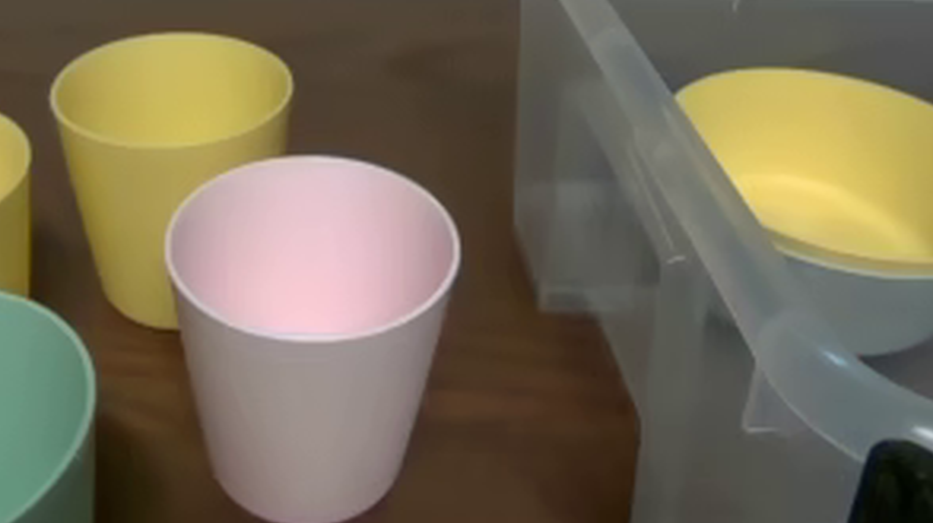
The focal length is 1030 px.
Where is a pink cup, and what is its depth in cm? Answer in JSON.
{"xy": [312, 236], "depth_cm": 30.4}
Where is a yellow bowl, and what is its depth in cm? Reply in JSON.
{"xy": [883, 188], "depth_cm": 37.7}
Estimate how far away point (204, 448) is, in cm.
31.2
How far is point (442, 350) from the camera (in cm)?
35.1
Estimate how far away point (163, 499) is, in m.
0.294
